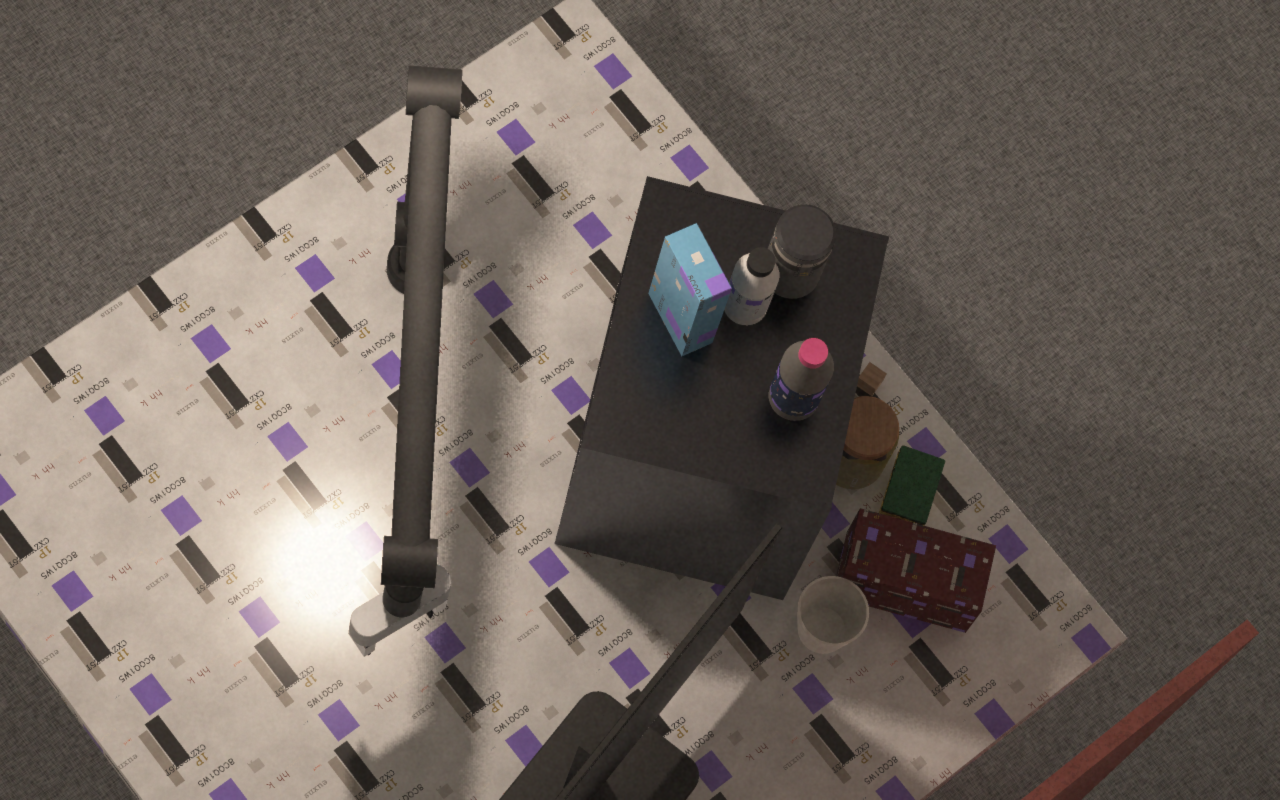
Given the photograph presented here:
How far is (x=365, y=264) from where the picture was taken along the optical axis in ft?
12.925

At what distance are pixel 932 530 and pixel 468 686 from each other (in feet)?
1.894

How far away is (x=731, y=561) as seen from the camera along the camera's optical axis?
3.758 metres

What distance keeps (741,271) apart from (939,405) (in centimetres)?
117.7

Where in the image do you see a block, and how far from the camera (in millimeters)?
[871, 378], 3931 millimeters

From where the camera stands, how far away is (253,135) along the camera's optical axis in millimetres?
4638

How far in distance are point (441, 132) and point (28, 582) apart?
78.2 centimetres

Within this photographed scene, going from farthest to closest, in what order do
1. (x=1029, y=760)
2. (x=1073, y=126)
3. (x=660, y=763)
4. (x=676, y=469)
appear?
(x=1073, y=126)
(x=1029, y=760)
(x=660, y=763)
(x=676, y=469)

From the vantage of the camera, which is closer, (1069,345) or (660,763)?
(660,763)

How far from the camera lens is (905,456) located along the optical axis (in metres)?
3.901

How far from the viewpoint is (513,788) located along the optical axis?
372.9 cm

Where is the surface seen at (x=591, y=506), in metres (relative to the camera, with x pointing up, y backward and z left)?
(-0.122, -3.685, 0.056)

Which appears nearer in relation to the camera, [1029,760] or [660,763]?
[660,763]

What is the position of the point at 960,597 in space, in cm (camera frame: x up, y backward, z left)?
(-23.2, -377.4, -37.7)

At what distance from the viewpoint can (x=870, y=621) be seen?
3854 millimetres

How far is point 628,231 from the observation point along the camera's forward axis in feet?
13.094

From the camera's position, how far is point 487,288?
3.946m

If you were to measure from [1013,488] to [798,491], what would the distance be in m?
1.119
